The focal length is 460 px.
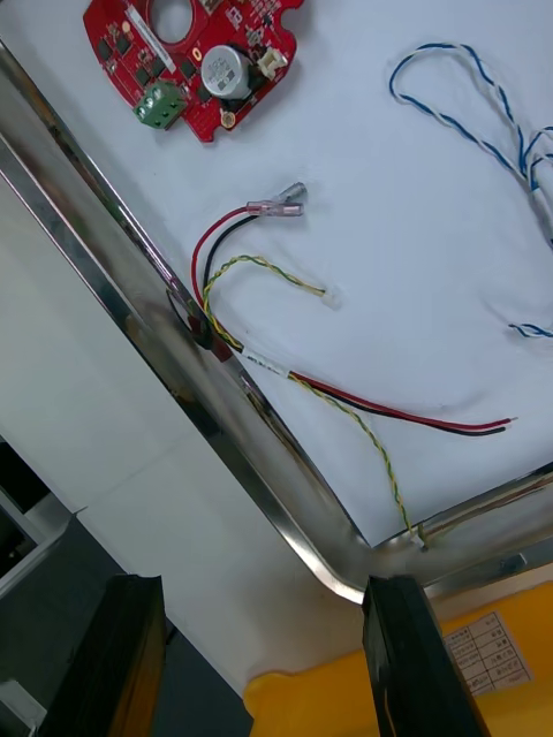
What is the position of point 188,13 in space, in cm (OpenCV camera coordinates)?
(-3.0, -13.5, 17.1)

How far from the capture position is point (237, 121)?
0.584 ft

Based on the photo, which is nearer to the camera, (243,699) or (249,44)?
(249,44)

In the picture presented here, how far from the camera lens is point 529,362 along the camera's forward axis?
191 millimetres

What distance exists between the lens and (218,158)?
19.0cm

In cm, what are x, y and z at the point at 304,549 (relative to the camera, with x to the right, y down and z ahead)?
(1.8, 8.4, 21.1)

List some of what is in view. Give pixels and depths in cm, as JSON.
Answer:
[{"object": "round red circuit board", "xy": [190, 52], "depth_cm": 17.3}, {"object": "light table", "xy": [80, 381], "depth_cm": 24.5}, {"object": "metal tray", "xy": [327, 570], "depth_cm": 21.2}]

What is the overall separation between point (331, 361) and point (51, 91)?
170mm

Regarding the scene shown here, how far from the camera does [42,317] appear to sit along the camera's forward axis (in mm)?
236

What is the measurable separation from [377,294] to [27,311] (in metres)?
0.18

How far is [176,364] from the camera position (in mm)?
196

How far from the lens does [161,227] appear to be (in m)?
0.20

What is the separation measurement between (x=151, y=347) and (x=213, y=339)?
0.105 feet

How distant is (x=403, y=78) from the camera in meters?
0.17

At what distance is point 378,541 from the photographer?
23.1cm

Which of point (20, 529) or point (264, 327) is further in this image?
point (20, 529)

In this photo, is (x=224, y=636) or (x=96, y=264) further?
(x=224, y=636)

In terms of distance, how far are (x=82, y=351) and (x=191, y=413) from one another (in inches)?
3.15
